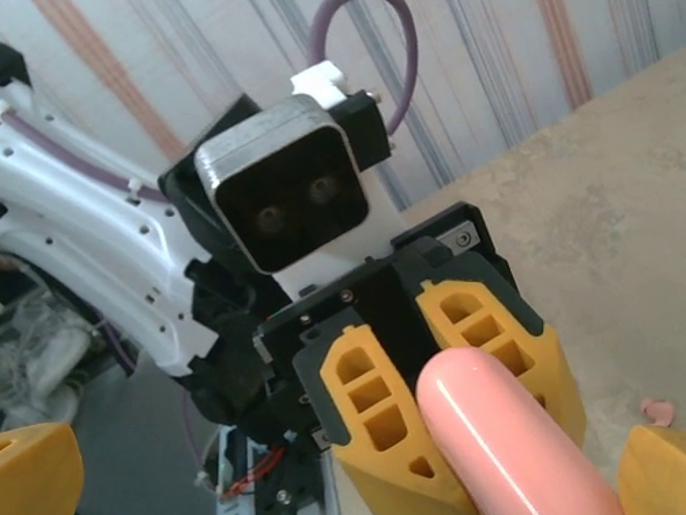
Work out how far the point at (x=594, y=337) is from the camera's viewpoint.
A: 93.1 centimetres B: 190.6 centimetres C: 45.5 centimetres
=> C: 45.5 centimetres
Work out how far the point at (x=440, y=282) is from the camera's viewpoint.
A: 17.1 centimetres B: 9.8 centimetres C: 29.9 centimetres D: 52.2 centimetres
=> A: 17.1 centimetres
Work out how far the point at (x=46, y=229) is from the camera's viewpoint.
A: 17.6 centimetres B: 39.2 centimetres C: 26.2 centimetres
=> B: 39.2 centimetres
